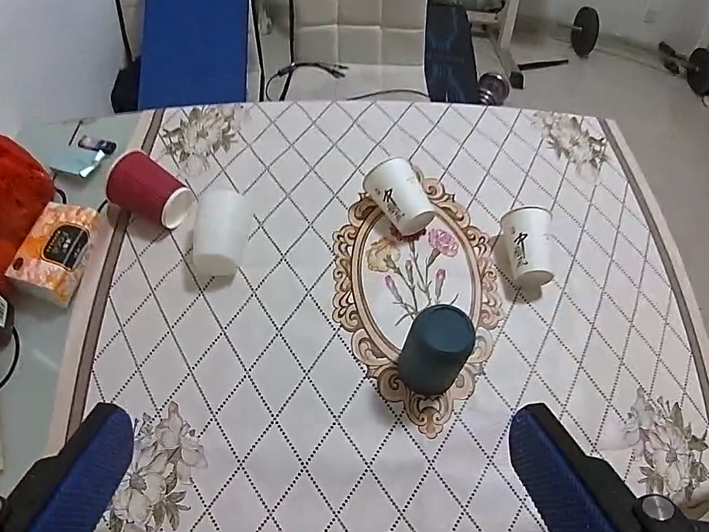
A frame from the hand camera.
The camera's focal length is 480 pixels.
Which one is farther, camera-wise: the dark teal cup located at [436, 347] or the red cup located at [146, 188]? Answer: red cup
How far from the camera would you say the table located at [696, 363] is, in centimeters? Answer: 51.5
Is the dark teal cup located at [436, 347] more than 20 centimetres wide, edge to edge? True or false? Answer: False.
